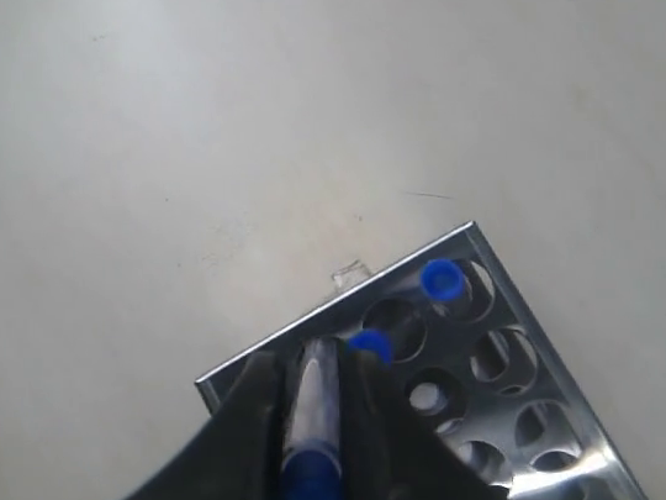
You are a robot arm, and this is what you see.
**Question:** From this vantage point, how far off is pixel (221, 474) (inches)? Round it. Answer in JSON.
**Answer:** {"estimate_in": 3}

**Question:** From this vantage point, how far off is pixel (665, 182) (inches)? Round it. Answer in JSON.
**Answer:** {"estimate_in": 11}

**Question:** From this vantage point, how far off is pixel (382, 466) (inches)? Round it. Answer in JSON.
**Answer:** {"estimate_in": 3}

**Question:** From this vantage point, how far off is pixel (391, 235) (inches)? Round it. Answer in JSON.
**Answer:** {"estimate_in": 12}

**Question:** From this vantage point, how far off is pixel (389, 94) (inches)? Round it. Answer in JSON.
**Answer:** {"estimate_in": 12}

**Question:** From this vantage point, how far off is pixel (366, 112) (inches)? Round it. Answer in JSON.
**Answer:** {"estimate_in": 12}

